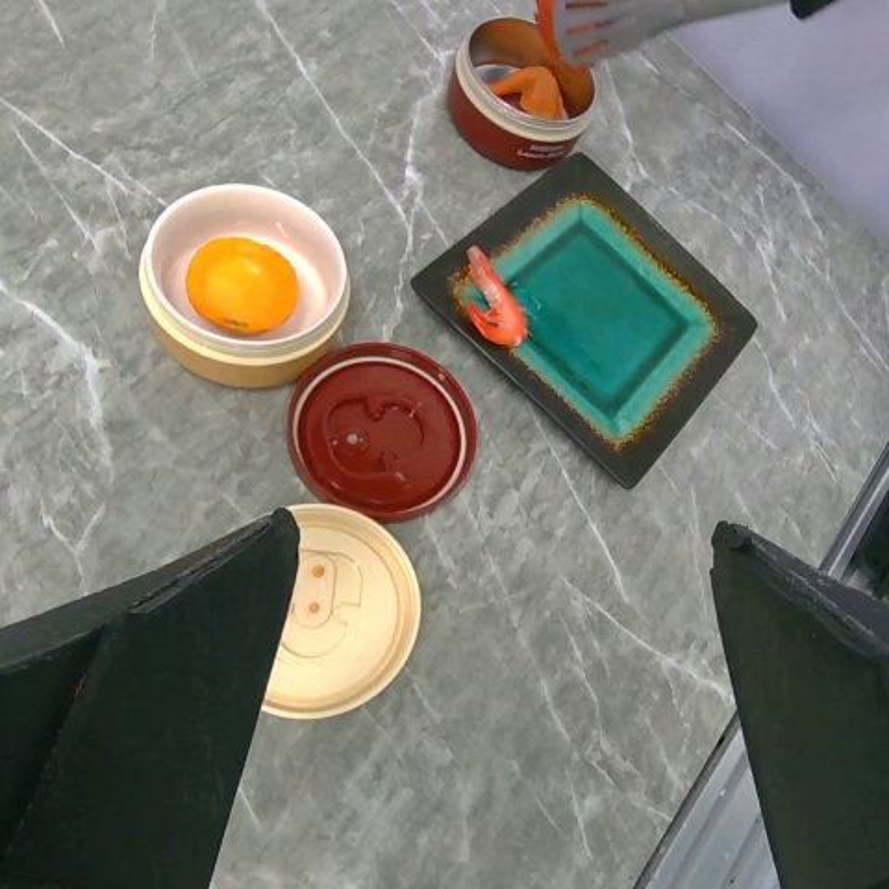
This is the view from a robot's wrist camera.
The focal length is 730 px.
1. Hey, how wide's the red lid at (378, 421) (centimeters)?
11.7
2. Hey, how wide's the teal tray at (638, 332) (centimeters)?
20.8
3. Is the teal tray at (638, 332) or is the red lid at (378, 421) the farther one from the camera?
teal tray
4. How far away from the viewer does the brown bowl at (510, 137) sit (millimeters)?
555
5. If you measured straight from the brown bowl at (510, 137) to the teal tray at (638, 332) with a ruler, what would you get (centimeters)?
17.9
